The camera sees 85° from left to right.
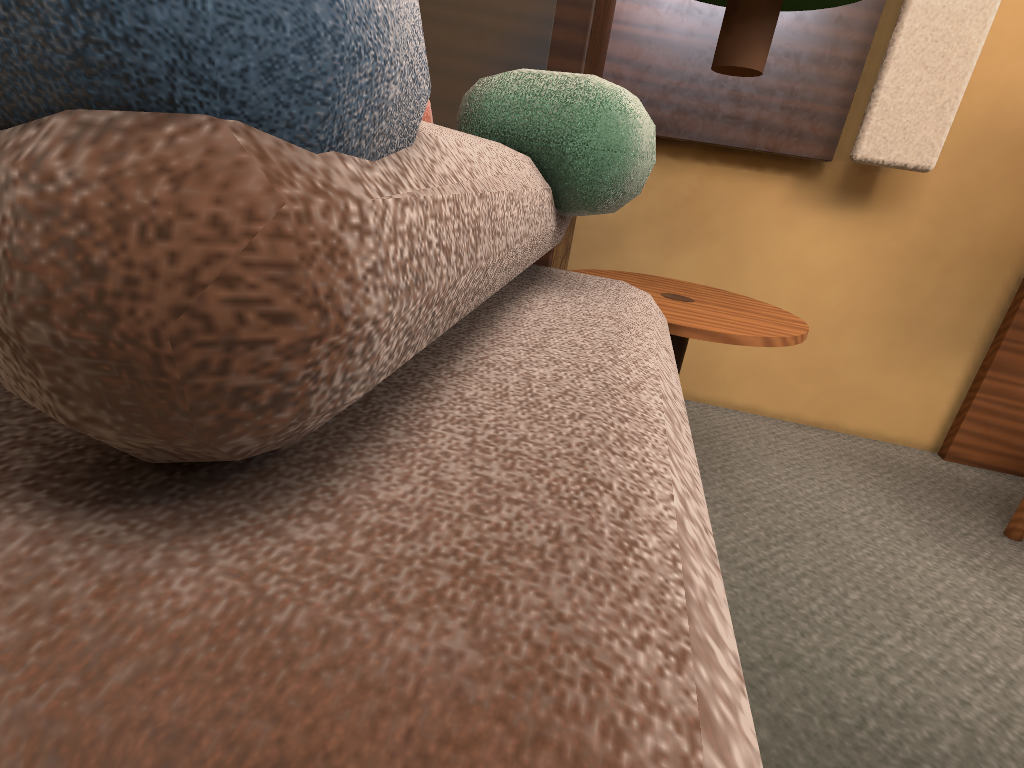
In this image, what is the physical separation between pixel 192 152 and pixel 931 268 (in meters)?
2.127

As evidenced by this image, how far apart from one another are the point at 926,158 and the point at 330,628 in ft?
6.268

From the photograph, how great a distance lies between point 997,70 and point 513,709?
84.77 inches

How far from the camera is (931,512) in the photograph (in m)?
1.514

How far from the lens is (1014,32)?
4.964ft

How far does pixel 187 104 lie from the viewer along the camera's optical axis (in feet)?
0.618

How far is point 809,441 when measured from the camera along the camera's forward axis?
185.0 centimetres

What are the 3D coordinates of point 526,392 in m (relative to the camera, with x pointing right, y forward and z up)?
(0.012, 0.449, -0.007)

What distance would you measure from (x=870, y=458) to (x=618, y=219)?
1.132 metres

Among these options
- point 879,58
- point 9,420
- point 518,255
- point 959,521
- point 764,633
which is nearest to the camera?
point 9,420

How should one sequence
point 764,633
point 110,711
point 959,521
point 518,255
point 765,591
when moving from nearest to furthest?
point 110,711 < point 518,255 < point 764,633 < point 765,591 < point 959,521

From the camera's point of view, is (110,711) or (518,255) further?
(518,255)

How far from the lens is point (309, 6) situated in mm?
194

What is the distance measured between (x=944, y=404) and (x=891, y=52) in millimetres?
1121

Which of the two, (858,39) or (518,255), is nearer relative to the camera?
(518,255)

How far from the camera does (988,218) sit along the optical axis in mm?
1666

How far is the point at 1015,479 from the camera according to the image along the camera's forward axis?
181.0 centimetres

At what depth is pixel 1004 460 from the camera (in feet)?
6.002

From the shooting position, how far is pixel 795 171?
173.0 centimetres

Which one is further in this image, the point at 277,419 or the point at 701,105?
the point at 701,105

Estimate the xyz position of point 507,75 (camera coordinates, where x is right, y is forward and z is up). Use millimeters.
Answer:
(-6, 727, 404)

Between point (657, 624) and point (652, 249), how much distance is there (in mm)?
1790

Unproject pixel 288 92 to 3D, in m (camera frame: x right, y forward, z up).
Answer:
(-0.081, 0.201, 0.106)
